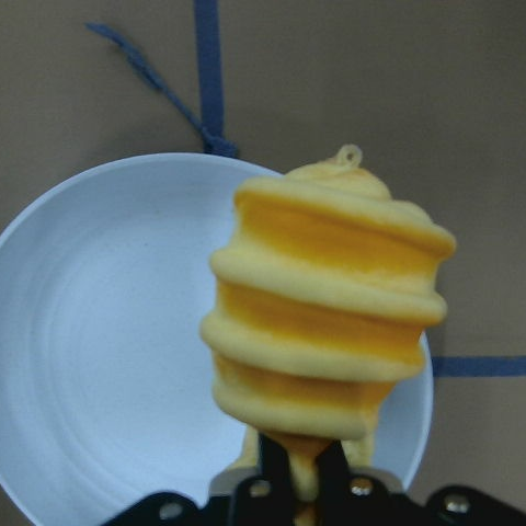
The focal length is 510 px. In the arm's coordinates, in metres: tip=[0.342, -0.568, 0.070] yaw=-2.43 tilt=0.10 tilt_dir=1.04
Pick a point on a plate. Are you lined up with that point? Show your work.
Plate: pixel (86, 361)
Going straight down, the gripper lands at: (295, 446)
Gap right in the image ≈ -0.100 m
Gap up in the image ≈ 0.002 m
Image right, in the arm's axes = (cos(yaw), sin(yaw)) = (cos(-2.43), sin(-2.43)) = (-0.757, -0.653)
Image up, in the arm's axes = (-sin(yaw), cos(yaw)) = (0.653, -0.757)
Move = gap right × image right + gap up × image up = -0.100 × (-0.757, -0.653) + 0.002 × (0.653, -0.757) = (0.077, 0.064) m
Target = tip + move = (0.342, -0.568) + (0.077, 0.064) = (0.419, -0.504) m
Length of the move = √(0.077² + 0.064²) = 0.100 m
Lined up (within 0.02 m)? 0.100 ≥ 0.02, so no
